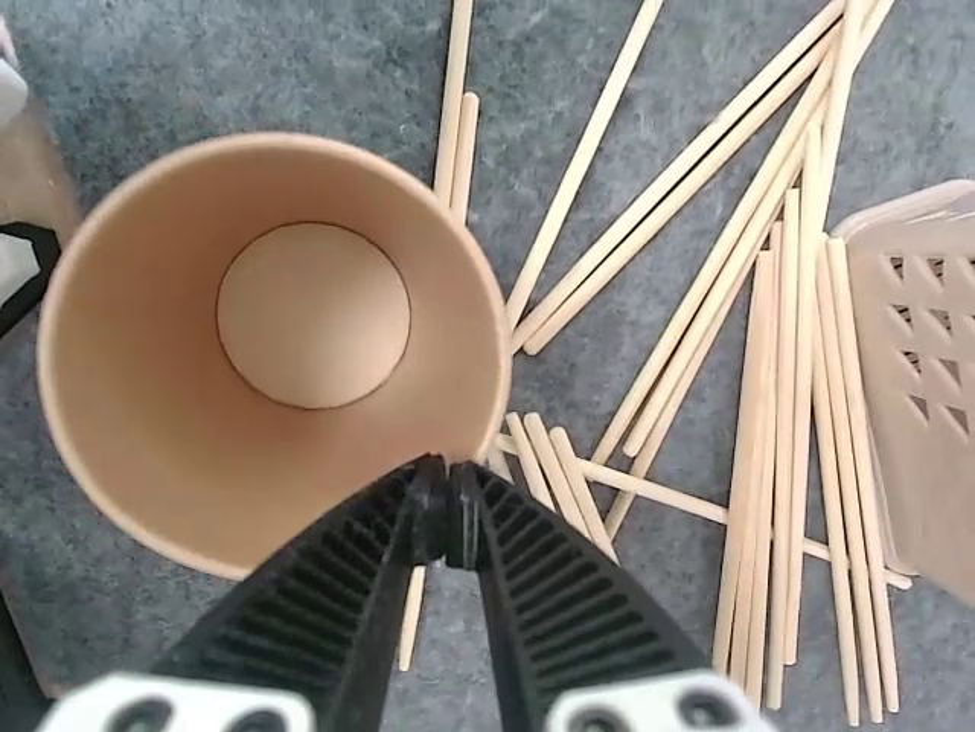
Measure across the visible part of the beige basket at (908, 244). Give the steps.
Actual span ~ 13.8 cm
Opposite edges: (904, 199), (904, 569)
Span in the image = 569 - 199 = 370 px
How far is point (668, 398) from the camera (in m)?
0.24
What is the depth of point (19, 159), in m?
0.20
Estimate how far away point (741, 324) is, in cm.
24.3
